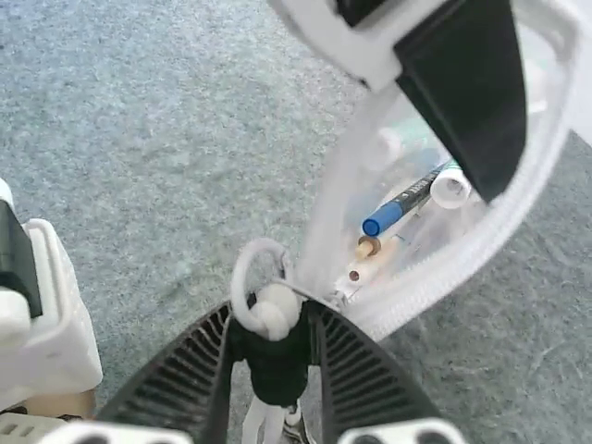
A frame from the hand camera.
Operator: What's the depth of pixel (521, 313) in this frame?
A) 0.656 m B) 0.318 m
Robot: B)
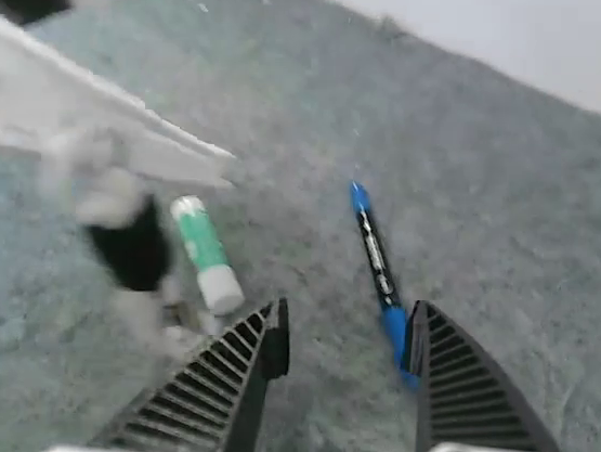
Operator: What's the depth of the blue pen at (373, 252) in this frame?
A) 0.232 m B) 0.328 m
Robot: B)
